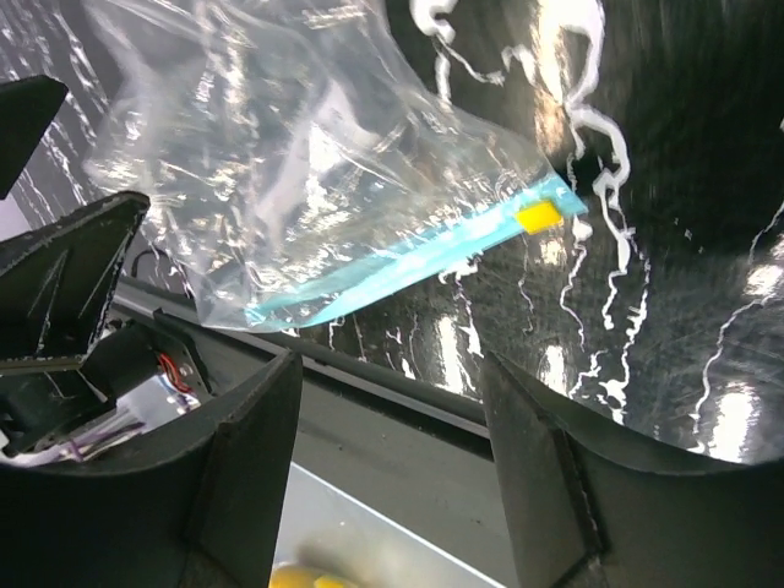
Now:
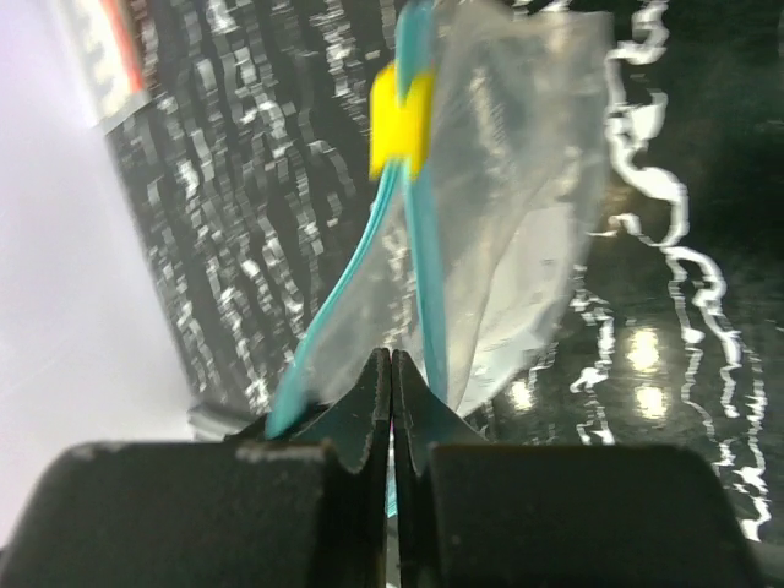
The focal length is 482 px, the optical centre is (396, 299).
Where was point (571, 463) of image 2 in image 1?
on the gripper
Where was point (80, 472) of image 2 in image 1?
on the gripper
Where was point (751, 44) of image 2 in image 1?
out of view
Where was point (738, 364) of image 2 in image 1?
[627, 270]
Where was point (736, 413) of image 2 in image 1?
[614, 325]
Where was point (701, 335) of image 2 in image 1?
[592, 230]
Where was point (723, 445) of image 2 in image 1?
[592, 356]
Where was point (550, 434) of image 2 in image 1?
[414, 324]
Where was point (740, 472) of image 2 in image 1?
[604, 384]
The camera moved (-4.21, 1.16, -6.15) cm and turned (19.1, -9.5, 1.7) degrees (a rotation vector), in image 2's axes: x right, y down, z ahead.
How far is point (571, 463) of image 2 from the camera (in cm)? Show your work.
Same point in image 1: it moves with the camera, so can't triangulate
Estimated depth ≈ 3.3 cm
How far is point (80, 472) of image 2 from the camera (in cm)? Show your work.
Same point in image 1: it moves with the camera, so can't triangulate
Estimated depth ≈ 3.3 cm
